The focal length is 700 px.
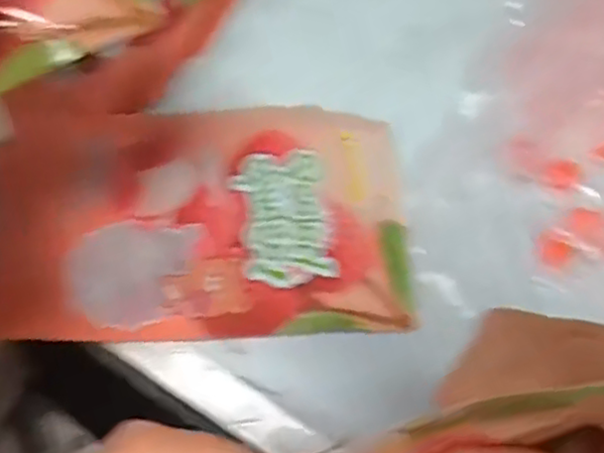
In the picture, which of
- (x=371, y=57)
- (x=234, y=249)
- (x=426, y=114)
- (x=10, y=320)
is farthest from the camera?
(x=371, y=57)

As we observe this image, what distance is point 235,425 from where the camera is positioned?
377 mm

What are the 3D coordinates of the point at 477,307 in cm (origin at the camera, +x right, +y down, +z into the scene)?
(10.5, 4.9, 41.8)

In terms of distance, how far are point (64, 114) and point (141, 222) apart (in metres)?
0.095

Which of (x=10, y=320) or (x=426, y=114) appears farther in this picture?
(x=426, y=114)

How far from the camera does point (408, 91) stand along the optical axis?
0.499 metres

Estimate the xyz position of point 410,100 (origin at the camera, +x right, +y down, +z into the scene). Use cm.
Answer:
(7.6, -8.9, 49.4)

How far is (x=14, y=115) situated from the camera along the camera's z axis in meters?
0.449

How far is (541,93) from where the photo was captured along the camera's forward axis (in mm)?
495

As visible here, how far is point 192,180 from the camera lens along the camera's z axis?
45.4cm

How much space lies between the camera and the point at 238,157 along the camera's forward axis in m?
0.468

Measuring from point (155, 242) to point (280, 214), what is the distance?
79 millimetres

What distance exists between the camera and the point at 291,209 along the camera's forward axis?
439mm

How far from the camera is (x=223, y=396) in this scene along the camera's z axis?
0.381 m

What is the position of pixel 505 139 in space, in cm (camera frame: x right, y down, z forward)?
(13.9, -6.0, 47.8)

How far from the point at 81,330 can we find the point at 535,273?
0.901ft

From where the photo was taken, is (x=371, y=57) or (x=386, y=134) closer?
(x=386, y=134)

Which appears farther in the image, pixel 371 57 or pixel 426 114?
pixel 371 57

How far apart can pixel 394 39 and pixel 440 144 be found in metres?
0.124

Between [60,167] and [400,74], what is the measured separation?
24.7 cm

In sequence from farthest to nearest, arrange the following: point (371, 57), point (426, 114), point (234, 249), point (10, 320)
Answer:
point (371, 57), point (426, 114), point (234, 249), point (10, 320)

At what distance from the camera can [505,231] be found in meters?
0.451

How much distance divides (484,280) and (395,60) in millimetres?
190
